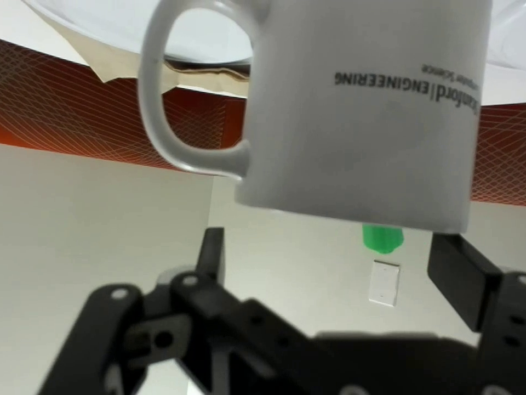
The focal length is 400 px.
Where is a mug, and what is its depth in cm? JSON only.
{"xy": [354, 151], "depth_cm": 12.6}
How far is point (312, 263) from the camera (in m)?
1.394
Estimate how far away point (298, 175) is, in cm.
13.0
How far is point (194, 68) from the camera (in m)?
0.339
